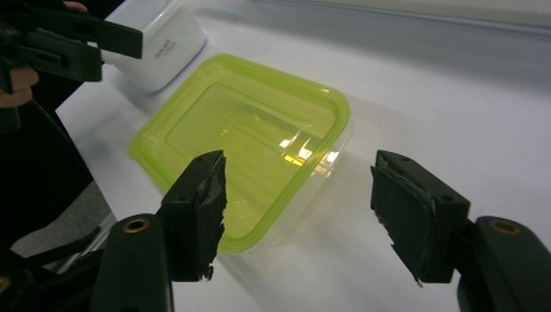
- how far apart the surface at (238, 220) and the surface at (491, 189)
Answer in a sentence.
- They're about 6.2 inches apart.
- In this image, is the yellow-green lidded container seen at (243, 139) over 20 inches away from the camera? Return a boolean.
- false
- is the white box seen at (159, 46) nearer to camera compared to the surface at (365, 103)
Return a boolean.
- false
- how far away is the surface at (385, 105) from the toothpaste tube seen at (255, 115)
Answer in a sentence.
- I don't see a toothpaste tube.
